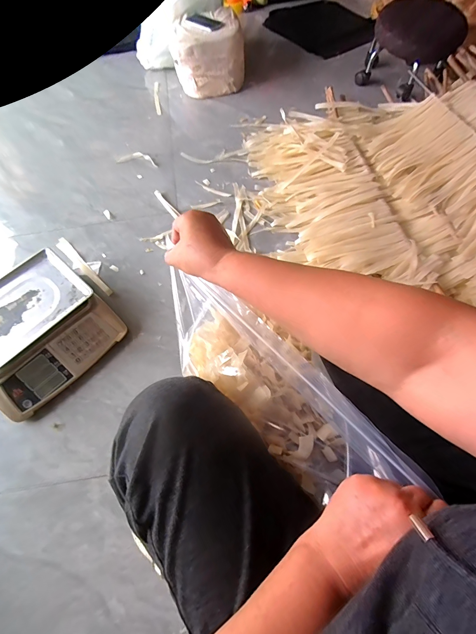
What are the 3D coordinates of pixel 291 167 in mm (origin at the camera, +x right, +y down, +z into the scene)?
(193, -540, 1109)

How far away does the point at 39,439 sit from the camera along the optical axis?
2.430 ft

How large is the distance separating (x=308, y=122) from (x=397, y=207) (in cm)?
50.5

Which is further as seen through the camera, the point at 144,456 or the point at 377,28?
the point at 377,28

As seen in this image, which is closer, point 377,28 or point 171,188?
point 171,188

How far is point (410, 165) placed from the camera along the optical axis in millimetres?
983

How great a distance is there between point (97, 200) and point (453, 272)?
3.837 ft

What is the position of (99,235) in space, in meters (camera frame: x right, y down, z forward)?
(-0.468, -0.277, 1.041)

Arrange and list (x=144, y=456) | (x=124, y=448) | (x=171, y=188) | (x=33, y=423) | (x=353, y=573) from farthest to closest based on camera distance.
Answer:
(x=171, y=188), (x=33, y=423), (x=124, y=448), (x=144, y=456), (x=353, y=573)

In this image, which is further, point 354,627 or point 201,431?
point 201,431

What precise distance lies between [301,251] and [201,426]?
71.4 cm

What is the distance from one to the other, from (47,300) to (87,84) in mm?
1325

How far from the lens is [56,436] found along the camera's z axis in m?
0.74

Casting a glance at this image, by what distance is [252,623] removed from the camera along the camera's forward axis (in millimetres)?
232

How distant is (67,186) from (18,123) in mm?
525

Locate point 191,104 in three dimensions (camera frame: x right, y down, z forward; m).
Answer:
(-0.223, -1.011, 1.459)

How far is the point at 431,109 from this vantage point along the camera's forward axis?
1025 mm

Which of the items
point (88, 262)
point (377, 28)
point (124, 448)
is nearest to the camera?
point (124, 448)

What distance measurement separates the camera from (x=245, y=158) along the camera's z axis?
1185 millimetres

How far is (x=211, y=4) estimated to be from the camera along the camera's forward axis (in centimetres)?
130.6

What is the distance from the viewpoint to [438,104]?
1.02 metres

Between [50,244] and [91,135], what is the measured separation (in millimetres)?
590

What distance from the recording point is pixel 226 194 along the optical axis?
1.10m
